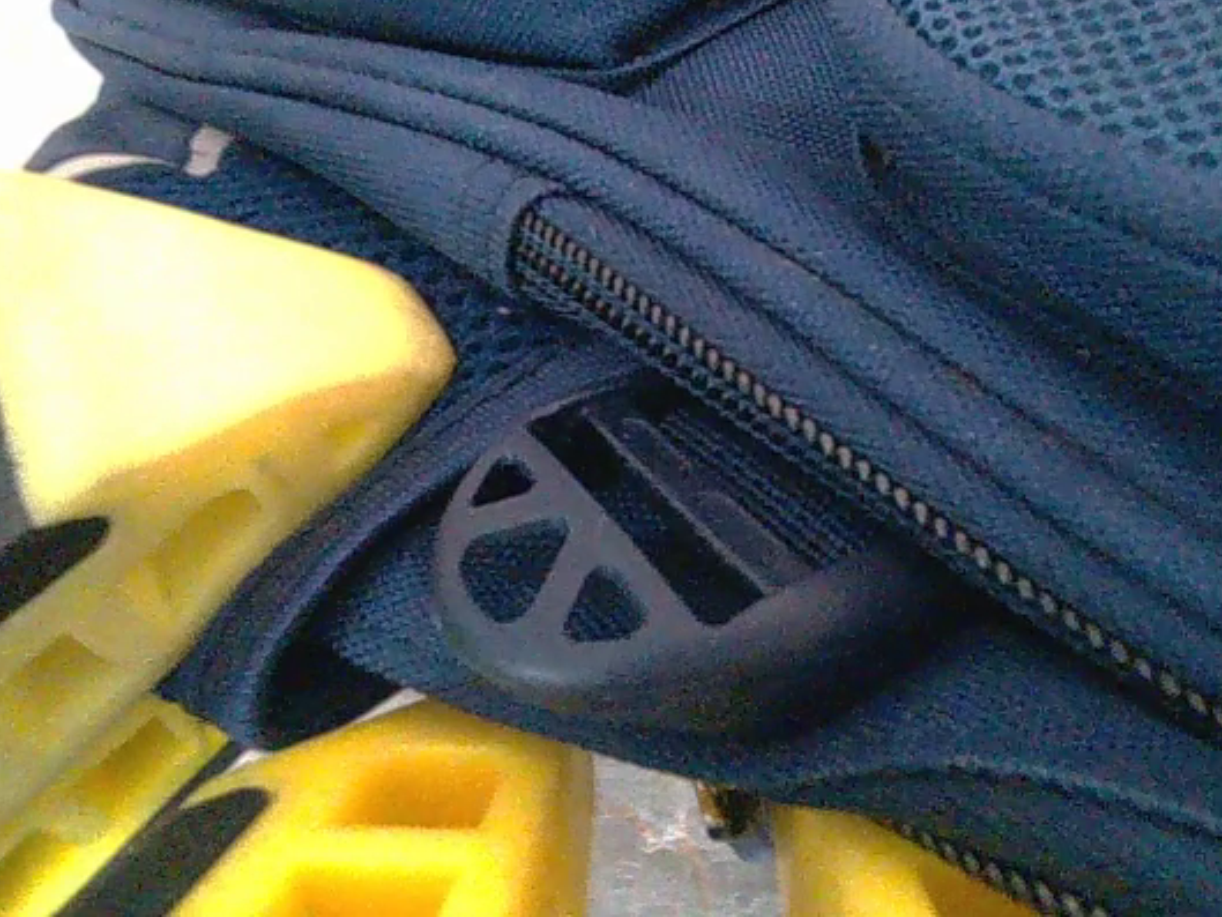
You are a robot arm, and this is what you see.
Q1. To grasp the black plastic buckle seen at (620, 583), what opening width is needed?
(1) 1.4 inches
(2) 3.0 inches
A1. (1)

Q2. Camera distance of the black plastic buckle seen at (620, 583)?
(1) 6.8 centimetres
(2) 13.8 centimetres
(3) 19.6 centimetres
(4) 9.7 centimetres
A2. (1)

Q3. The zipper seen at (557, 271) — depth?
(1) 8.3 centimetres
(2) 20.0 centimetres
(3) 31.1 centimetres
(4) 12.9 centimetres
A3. (1)

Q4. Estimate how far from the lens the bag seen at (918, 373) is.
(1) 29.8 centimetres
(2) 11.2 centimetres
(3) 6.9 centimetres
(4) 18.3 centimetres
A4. (3)

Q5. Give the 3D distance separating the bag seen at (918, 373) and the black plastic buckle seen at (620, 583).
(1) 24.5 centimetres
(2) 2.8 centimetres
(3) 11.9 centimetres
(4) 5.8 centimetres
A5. (2)

